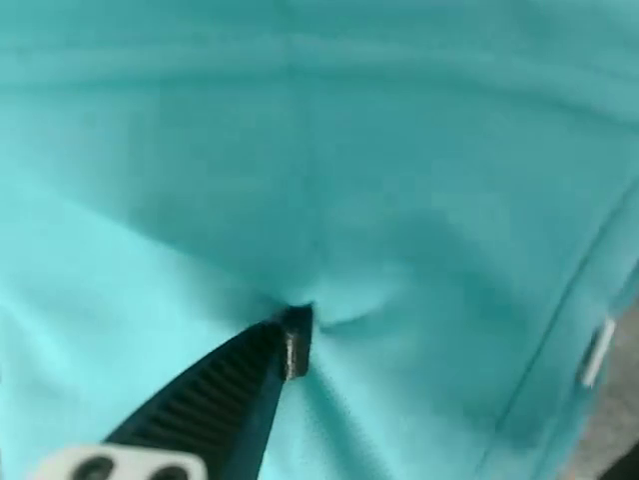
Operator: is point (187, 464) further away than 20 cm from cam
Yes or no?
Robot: No
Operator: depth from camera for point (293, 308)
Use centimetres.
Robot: 13.2 cm
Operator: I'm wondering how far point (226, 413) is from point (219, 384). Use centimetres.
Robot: 0.9 cm
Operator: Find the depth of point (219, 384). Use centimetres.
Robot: 9.6 cm
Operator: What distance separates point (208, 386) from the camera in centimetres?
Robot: 9.5 cm
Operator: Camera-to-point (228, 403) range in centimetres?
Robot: 9.2 cm
